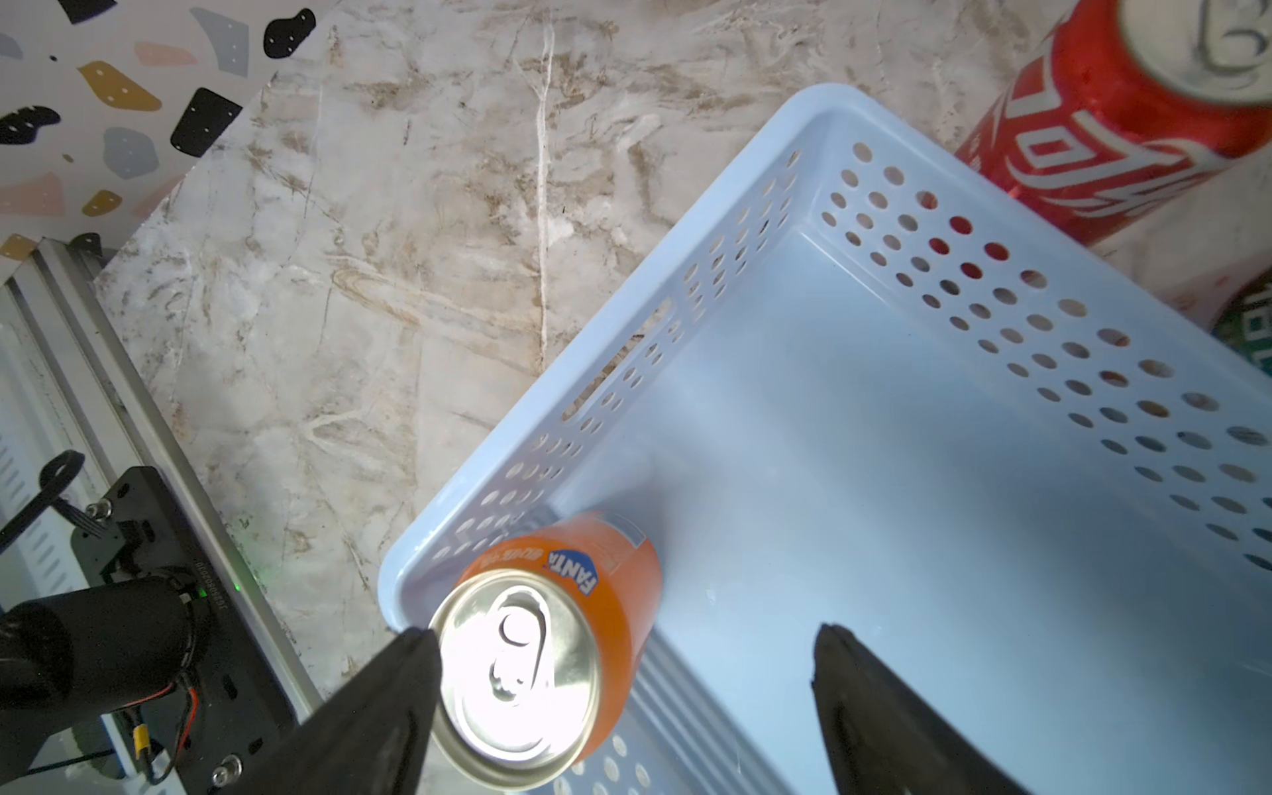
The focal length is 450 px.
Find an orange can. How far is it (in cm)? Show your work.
Pixel: (540, 625)
Edges: (438, 610), (633, 679)
Span in pixels = √((633 - 438)² + (679 - 610)²) = 207 px
Actual span ≈ 6.1 cm
Depth = focal length · actual span / span in pixels = 450 · 6.1 / 207 = 13.3 cm
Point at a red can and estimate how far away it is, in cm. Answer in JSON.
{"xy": [1137, 106], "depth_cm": 12.2}
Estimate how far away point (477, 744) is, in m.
0.126
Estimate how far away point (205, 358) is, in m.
0.310
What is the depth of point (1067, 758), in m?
0.189
